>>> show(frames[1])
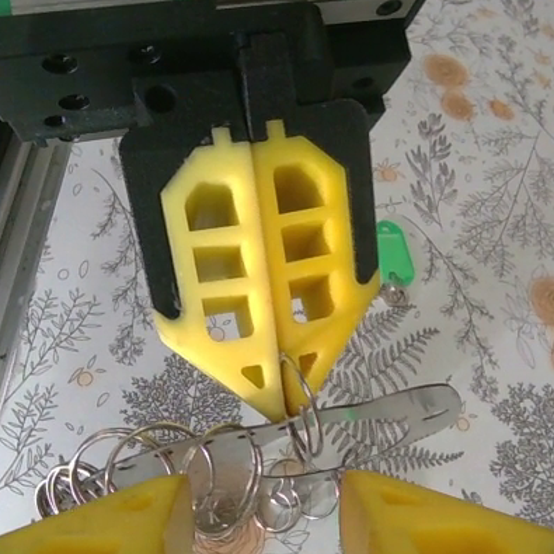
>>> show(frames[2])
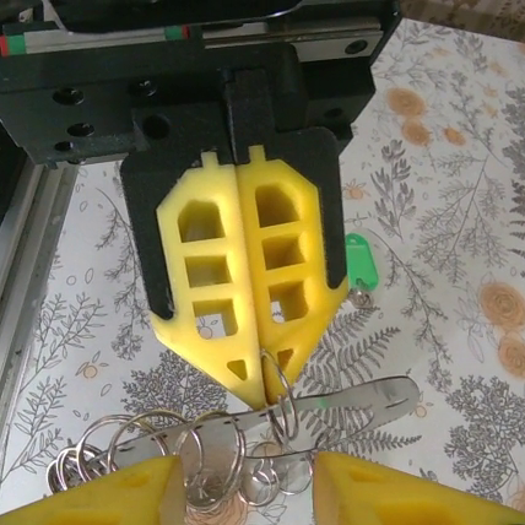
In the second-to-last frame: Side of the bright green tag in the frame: right.
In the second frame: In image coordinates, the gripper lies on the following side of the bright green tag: left.
